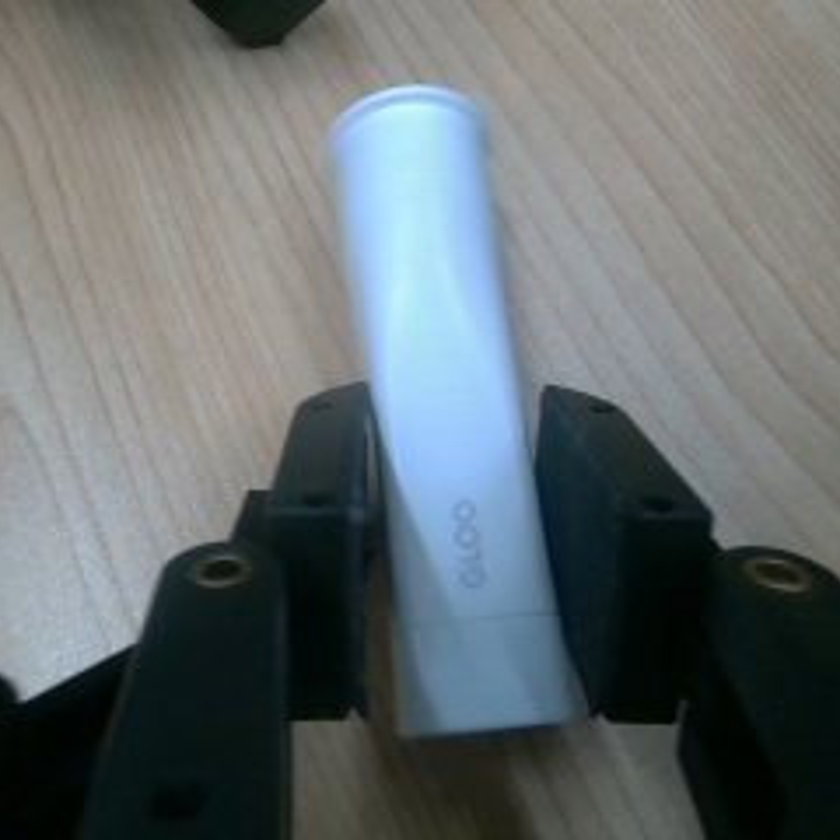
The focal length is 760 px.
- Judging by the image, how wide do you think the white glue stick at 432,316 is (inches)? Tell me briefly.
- Side to side, the width of the white glue stick at 432,316 is about 0.7 inches.
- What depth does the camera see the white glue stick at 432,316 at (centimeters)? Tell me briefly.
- The white glue stick at 432,316 sits 9.3 centimeters from the camera.
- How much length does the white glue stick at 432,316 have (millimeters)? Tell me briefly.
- End to end, the white glue stick at 432,316 spans about 80 millimeters.
